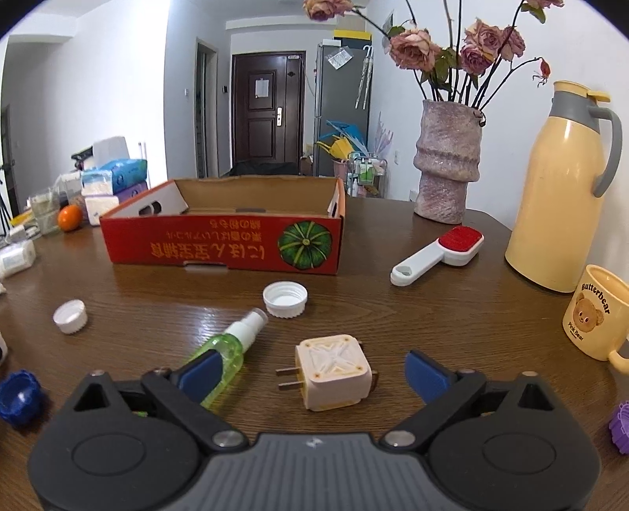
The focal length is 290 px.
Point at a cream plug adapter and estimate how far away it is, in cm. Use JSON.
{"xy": [334, 372], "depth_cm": 17.4}
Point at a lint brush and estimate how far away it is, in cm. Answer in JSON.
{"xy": [440, 251], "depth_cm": 36.2}
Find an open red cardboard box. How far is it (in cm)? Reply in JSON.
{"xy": [223, 244], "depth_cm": 32.0}
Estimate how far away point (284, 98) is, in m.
3.907
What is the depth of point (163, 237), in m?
0.319
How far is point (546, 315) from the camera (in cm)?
27.6
